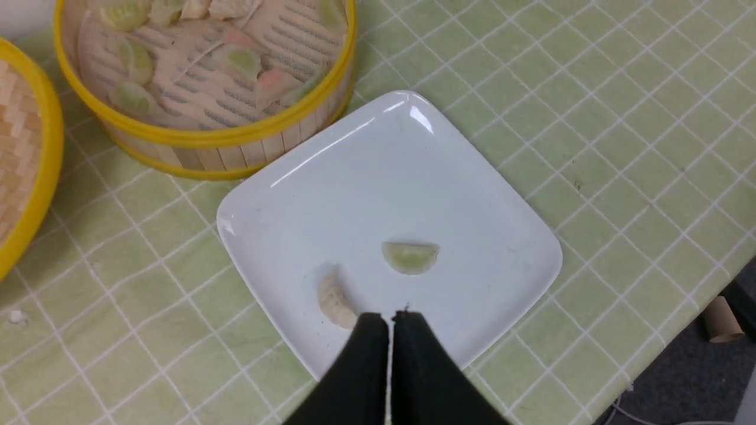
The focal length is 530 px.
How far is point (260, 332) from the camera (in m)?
0.43
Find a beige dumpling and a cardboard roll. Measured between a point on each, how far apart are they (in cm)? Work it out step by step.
Beige dumpling: at (335, 297), depth ≈ 41.9 cm
Cardboard roll: at (721, 319), depth ≈ 113.7 cm
Difference in the image plane ≈ 77.4 cm
Depth difference = 113.7 − 41.9 = 71.8 cm
Straight-line distance = √(difference in the image plane² + depth difference²) = √(77.4² + 71.8²) = 105.6 cm
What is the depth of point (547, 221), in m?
0.49
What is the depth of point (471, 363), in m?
0.44
